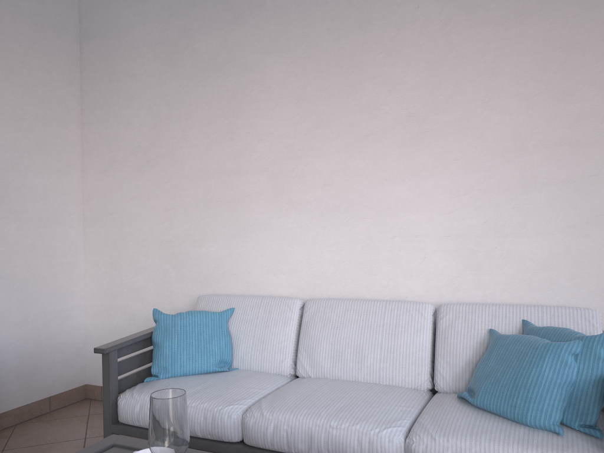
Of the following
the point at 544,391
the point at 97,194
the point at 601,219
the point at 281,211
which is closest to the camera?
the point at 544,391

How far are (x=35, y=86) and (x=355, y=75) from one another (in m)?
2.03

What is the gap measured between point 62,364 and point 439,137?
8.98 feet

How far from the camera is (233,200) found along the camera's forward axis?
121 inches

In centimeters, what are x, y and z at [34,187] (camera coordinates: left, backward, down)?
(167, -326, -24)

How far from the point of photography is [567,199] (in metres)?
2.33

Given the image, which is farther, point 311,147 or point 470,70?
point 311,147

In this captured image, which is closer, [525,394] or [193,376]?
[525,394]

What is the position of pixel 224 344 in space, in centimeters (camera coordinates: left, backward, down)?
(40, -266, 60)

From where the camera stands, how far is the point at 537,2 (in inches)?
93.7

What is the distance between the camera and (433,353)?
2.38 meters

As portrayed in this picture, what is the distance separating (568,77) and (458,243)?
881 millimetres

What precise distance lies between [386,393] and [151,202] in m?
1.94

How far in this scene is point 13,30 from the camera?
316 centimetres

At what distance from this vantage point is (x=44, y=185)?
333 cm

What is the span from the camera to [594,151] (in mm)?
2282

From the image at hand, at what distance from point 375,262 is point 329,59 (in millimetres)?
1114

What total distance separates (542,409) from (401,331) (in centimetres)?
73

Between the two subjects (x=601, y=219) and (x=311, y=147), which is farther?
(x=311, y=147)

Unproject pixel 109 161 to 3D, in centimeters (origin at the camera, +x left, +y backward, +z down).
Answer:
(129, -349, -44)

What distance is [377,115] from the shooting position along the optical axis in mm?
2700

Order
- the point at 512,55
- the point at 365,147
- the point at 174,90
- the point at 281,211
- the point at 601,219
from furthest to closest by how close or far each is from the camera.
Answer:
the point at 174,90 → the point at 281,211 → the point at 365,147 → the point at 512,55 → the point at 601,219

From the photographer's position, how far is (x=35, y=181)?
3270mm
